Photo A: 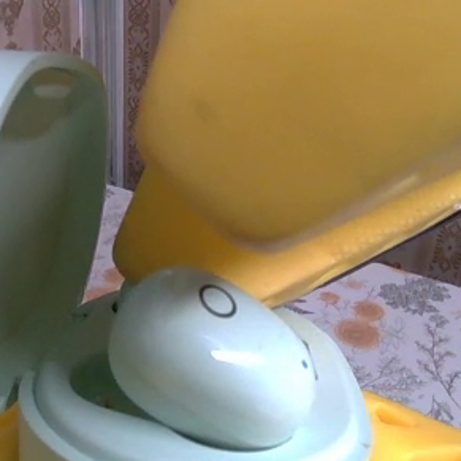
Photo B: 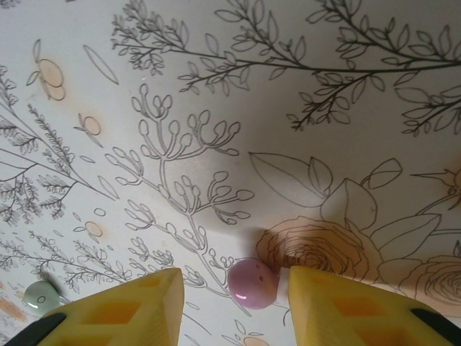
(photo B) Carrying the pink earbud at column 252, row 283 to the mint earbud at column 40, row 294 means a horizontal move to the left in the frame.
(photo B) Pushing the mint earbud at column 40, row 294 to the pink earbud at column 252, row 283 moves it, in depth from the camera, closer
